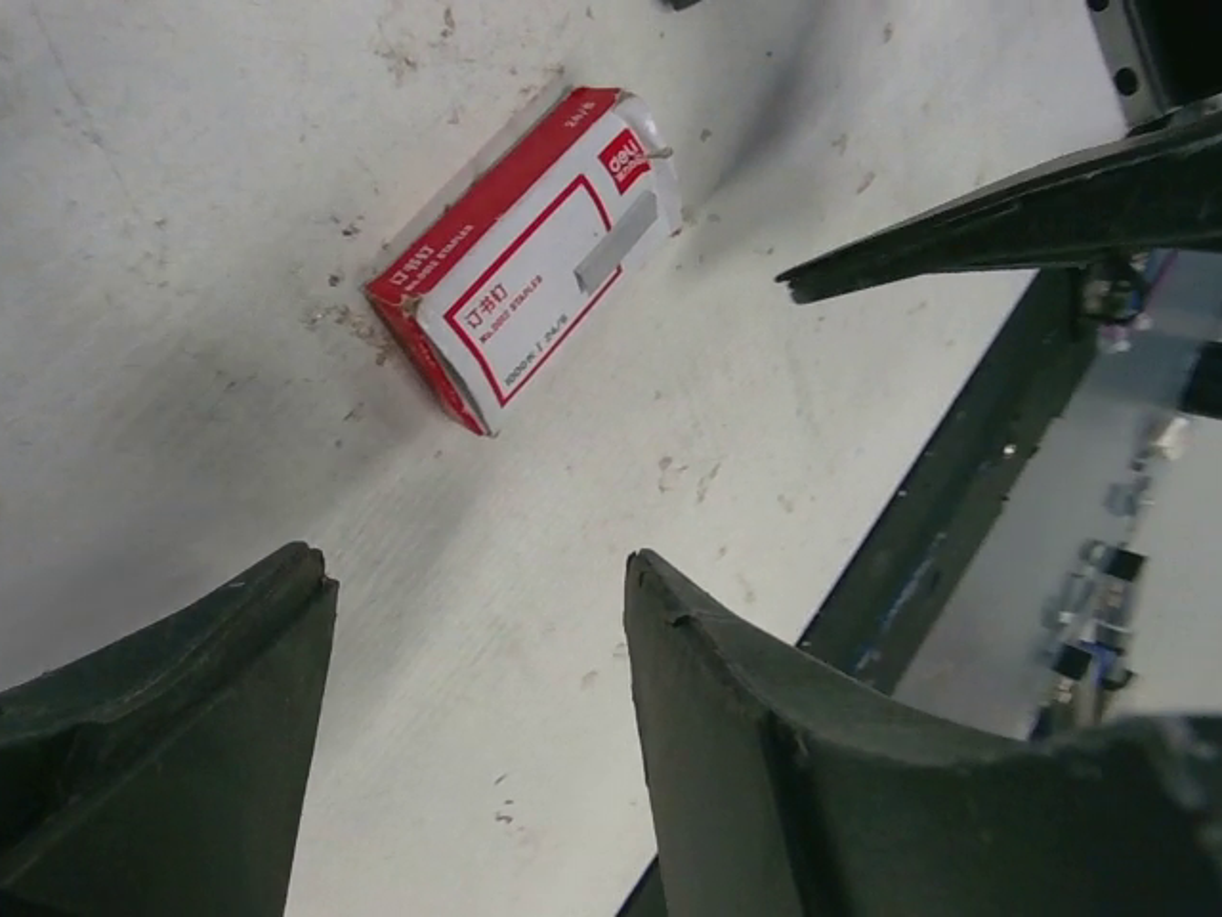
the box at pixel (491, 287) width (real)	3.6 centimeters
range to the box at pixel (491, 287)	15.9 centimeters
length of the box at pixel (491, 287)	7.1 centimeters
